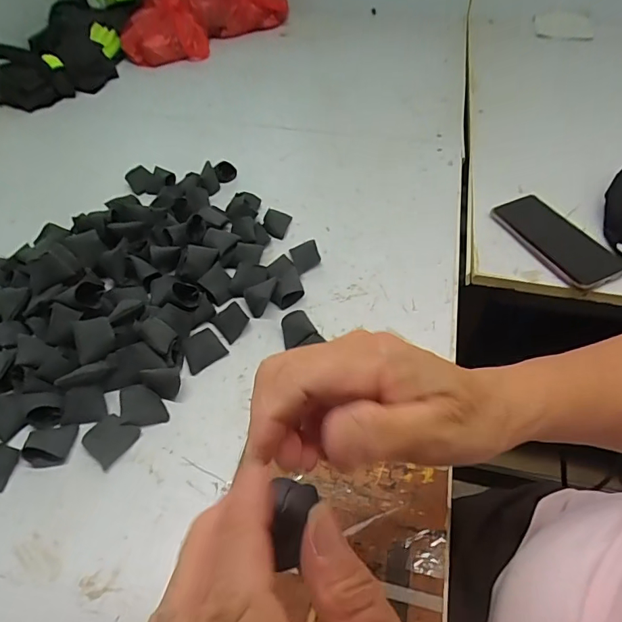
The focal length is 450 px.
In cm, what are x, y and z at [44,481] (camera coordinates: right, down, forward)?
(-23.7, 15.2, 40.1)

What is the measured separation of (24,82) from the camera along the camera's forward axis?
81.1 cm

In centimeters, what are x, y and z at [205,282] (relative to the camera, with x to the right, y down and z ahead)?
(-11.9, -3.3, 51.2)

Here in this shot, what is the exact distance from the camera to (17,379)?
1.463ft

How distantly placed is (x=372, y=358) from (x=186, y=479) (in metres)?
0.292

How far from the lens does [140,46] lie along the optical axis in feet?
3.063

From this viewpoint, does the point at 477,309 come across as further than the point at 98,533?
Yes

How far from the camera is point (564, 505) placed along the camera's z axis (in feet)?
1.221

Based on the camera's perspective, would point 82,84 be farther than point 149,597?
Yes

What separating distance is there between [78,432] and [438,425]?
0.380m

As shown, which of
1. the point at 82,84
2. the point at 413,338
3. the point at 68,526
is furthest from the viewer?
the point at 82,84

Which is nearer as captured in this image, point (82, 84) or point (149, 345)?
point (149, 345)

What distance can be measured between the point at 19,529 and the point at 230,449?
0.595ft

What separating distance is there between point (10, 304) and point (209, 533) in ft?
1.478

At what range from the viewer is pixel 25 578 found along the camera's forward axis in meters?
0.353

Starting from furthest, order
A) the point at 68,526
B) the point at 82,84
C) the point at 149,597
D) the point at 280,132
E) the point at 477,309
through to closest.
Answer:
1. the point at 82,84
2. the point at 280,132
3. the point at 477,309
4. the point at 68,526
5. the point at 149,597

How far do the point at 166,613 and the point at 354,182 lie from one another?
1.998ft

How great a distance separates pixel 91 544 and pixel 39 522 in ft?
0.172

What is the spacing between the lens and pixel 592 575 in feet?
0.959

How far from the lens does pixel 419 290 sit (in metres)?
0.534

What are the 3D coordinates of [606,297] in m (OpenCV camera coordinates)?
(0.344, -0.015, 0.524)

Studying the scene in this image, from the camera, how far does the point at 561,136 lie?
636mm

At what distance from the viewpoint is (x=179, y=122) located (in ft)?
2.572
